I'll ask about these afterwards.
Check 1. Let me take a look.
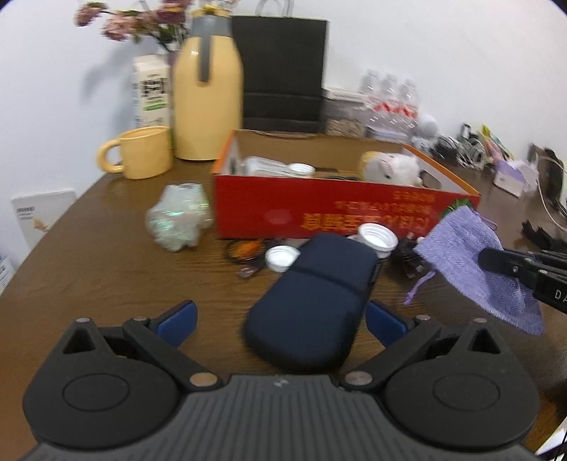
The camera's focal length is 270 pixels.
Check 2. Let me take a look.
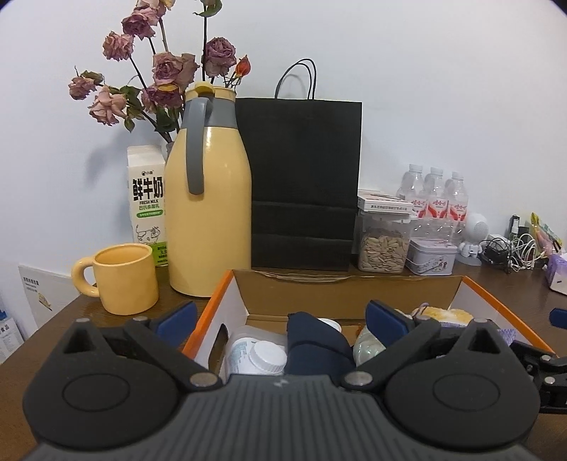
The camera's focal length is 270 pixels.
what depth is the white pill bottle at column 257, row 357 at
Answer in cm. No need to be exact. around 18cm
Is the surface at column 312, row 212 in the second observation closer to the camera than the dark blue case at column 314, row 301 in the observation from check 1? no
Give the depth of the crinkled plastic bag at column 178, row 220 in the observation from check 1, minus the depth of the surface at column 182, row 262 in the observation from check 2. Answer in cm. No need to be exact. -15cm
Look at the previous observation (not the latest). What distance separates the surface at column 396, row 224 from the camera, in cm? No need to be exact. around 28cm
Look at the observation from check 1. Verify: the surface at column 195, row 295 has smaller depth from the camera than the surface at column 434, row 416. no
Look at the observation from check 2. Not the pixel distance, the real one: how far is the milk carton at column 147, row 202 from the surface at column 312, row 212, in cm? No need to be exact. around 31cm
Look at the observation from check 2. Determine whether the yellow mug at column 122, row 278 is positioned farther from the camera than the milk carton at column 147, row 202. no
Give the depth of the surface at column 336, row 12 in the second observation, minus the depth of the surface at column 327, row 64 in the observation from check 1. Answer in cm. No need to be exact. -15cm
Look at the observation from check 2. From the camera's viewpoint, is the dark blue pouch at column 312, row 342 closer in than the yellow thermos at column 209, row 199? yes
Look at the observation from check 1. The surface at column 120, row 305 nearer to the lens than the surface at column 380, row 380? no
